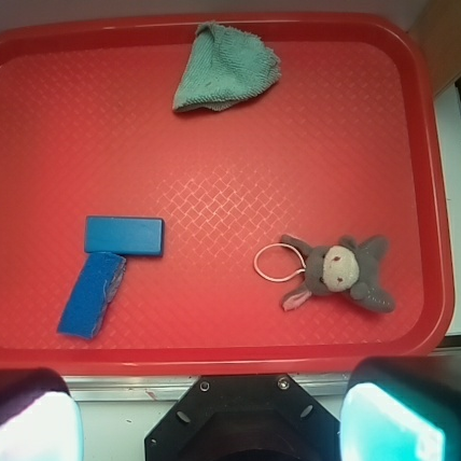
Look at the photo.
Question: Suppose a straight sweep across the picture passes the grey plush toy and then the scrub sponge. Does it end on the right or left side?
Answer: left

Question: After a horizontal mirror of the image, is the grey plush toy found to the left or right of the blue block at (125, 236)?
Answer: left

